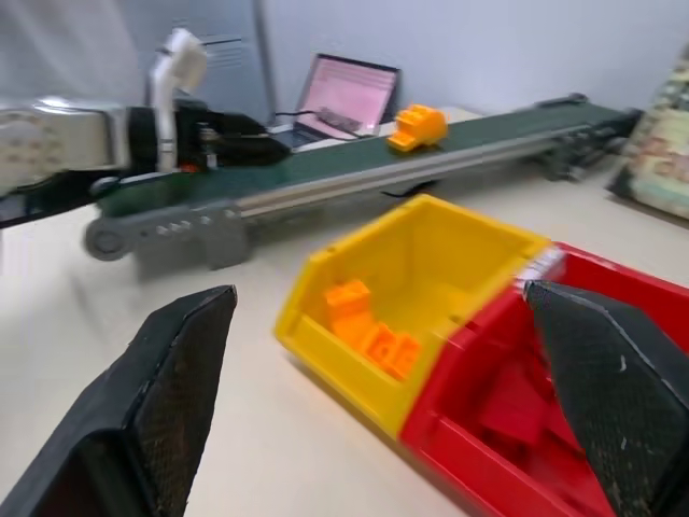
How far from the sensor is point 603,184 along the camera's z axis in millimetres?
548

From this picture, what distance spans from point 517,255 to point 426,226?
81mm

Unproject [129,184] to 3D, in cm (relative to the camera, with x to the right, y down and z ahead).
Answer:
(-21.2, -7.5, 42.6)

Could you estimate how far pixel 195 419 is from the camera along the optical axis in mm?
76

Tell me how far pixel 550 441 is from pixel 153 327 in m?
0.253

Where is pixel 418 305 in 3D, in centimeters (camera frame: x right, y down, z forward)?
(6.9, 4.0, 36.8)

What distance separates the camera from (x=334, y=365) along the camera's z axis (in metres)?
0.275

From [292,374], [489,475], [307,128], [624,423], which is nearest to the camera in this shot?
[624,423]

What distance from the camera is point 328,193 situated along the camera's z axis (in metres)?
0.436

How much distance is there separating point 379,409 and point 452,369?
0.174ft

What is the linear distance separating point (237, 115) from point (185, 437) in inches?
13.85

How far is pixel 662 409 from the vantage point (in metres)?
0.061

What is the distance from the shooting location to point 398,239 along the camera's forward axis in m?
0.355

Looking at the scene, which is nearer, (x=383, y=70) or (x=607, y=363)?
(x=607, y=363)

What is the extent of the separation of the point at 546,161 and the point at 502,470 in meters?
0.474

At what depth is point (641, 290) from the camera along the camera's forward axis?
26.5 cm

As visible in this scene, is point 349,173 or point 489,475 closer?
point 489,475

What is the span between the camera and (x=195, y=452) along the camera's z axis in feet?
0.247

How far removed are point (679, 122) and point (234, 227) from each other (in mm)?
491

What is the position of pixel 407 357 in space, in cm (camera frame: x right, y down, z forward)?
(4.6, 6.6, 28.5)

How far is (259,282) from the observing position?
41.0cm

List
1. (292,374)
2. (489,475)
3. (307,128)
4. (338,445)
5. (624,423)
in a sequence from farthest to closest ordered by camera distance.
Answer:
(307,128) → (292,374) → (338,445) → (489,475) → (624,423)

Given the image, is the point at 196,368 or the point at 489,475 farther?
the point at 489,475
